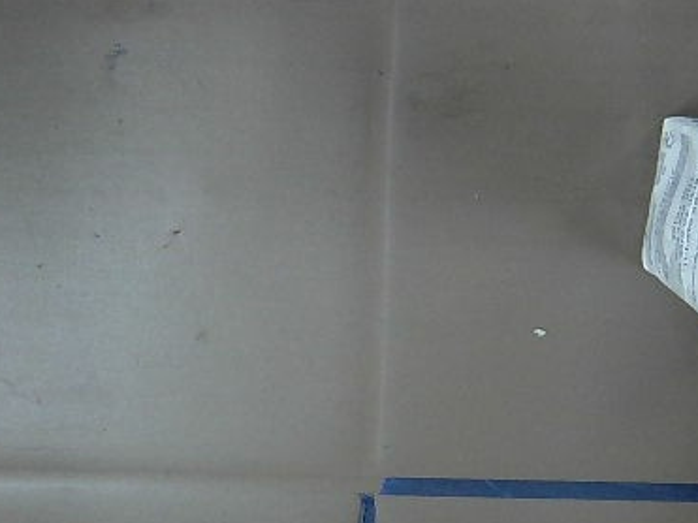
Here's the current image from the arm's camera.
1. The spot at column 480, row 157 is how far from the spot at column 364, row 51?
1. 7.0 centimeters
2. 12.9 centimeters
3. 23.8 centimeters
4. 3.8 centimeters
1
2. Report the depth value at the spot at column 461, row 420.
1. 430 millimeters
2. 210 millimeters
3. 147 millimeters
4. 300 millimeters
1
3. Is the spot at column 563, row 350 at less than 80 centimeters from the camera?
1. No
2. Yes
2
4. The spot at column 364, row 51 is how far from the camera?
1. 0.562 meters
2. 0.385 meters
2
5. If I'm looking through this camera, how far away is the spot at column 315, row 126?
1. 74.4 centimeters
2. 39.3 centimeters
2
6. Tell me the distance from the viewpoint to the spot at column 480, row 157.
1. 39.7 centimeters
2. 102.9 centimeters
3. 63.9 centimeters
1
